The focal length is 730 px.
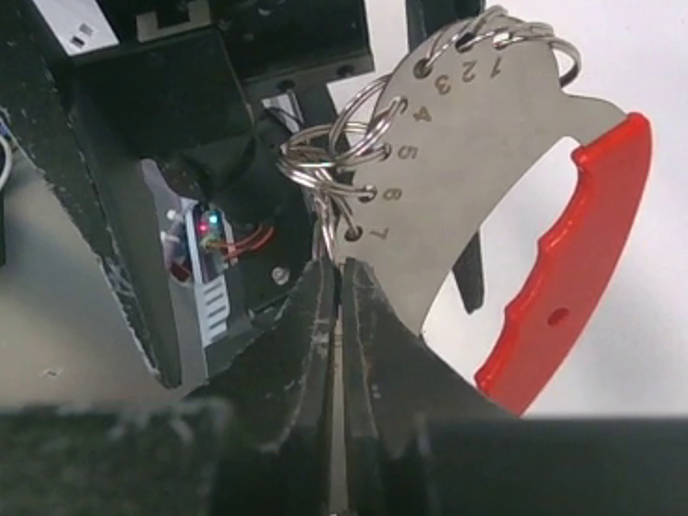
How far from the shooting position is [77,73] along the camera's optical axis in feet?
0.613

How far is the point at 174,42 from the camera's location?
7.69 inches

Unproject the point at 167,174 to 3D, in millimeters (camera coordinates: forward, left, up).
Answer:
(512, 125, 59)

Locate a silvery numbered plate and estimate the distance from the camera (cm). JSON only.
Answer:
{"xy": [479, 135], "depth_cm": 16.5}

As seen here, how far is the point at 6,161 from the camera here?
807 mm

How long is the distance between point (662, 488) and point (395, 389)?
5.3cm

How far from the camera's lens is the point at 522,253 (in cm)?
48.0

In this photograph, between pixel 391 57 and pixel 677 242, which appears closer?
pixel 677 242

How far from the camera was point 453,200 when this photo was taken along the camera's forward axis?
0.555 feet

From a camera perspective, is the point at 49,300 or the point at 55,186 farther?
the point at 49,300

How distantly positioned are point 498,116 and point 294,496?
13.1 cm

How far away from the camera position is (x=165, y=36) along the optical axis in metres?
0.195

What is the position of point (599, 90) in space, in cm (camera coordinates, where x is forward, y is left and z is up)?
(51.0, -18.2, 11.9)

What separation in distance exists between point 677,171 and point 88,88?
383mm

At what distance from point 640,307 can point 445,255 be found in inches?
11.59

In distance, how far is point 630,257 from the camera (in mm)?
443

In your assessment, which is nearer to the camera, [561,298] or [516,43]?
[516,43]

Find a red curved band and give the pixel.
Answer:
(576,247)

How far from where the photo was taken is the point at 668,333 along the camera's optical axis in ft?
1.355
